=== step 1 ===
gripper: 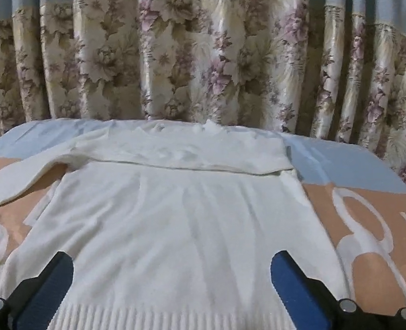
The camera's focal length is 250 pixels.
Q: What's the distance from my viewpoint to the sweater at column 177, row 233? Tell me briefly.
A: It's 27.4 cm away.
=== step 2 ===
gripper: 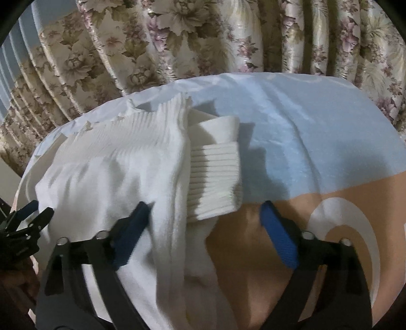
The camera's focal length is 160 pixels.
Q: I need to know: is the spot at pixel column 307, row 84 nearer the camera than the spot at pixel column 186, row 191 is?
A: no
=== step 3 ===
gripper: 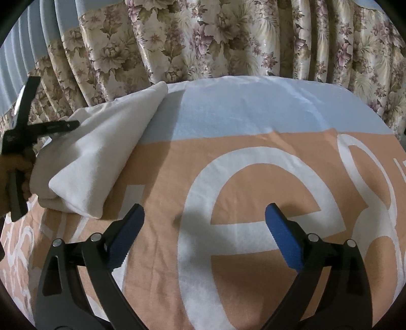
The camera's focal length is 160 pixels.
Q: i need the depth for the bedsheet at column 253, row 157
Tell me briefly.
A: The bedsheet at column 253, row 157 sits about 16.7 cm away.
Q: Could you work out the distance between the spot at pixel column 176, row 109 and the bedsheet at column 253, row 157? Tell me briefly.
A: Just about 17.3 cm.
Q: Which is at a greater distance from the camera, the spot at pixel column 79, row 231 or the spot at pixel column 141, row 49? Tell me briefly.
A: The spot at pixel column 141, row 49.
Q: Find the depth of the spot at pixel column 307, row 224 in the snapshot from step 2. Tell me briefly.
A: It's 9.1 cm away.
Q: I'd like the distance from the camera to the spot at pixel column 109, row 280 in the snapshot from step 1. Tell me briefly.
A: About 20.7 cm.
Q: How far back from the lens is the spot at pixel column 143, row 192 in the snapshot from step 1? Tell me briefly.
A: About 34.3 cm from the camera.
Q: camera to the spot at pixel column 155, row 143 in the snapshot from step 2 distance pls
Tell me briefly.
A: Looks like 14.4 cm.
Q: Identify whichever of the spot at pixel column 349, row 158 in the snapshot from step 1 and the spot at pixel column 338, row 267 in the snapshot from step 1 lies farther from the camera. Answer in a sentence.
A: The spot at pixel column 349, row 158 in the snapshot from step 1 lies farther out.
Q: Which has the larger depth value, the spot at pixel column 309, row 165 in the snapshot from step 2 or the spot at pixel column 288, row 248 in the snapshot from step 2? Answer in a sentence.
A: The more distant is the spot at pixel column 309, row 165 in the snapshot from step 2.
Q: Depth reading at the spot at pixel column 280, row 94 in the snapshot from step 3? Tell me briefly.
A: 26.5 cm from the camera.
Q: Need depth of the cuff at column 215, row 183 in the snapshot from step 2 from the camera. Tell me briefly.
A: Approximately 10.8 cm.
